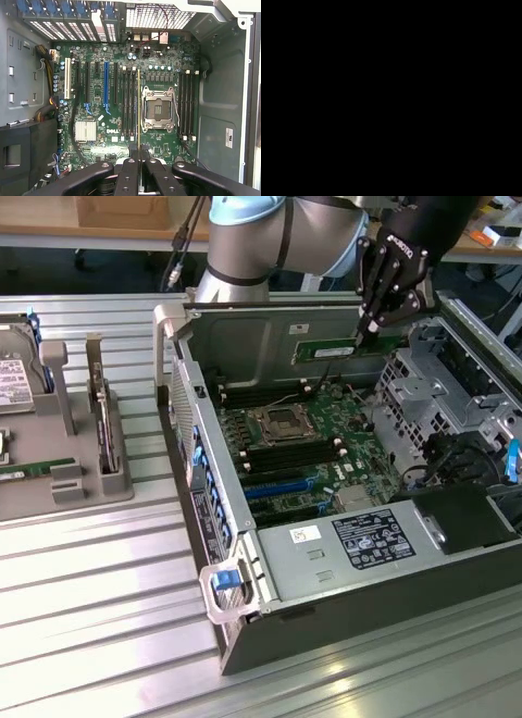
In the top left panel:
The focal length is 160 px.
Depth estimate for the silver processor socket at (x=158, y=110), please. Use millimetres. Its depth is about 358 millimetres.
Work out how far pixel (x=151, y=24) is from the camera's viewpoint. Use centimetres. I'd estimate 29.9 centimetres.
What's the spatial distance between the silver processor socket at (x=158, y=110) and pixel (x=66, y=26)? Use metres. Best guess: 0.242 metres.
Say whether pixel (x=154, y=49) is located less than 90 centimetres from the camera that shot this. Yes
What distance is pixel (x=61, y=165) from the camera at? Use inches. Depth: 14.0 inches.
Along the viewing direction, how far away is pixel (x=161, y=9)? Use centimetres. Approximately 24.3 centimetres.
